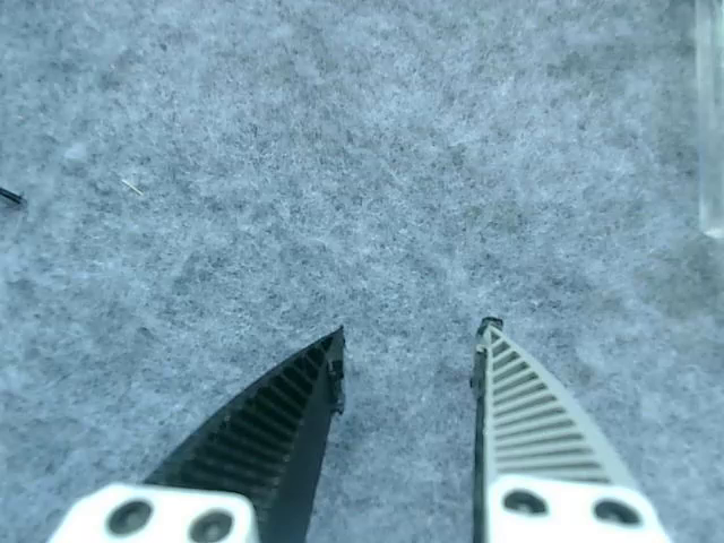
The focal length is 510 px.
Input: please estimate depth for the point at (6, 147)
A rough figure will do.
Output: It's about 13 cm away.
Input: What's the distance from my viewpoint to the point at (571, 33)? A rough figure will do.
Output: Around 14 cm.
Input: In this picture, how far from the camera is the point at (333, 517)? A rough figure will do.
Output: Looks like 13 cm.
